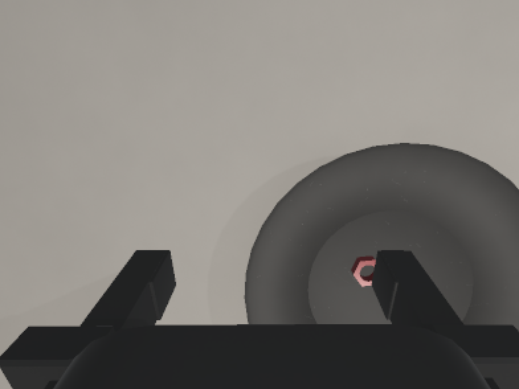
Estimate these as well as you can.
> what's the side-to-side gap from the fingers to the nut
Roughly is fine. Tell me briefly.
From here, 49 millimetres right.
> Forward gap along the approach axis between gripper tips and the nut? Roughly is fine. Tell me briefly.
Looks like 54 millimetres.
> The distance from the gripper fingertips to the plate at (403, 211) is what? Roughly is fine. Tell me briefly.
approx 104 millimetres
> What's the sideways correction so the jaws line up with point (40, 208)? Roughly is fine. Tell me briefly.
155 millimetres left to line up with point (40, 208).
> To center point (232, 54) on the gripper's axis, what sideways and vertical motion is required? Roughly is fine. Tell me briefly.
24 millimetres left and 75 millimetres up, roughly.
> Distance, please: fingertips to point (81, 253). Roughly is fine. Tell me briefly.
Roughly 158 millimetres.
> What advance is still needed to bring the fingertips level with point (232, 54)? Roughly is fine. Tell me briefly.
About 104 millimetres, forward only.
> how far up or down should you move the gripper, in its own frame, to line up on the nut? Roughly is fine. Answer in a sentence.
Move 40 millimetres down.
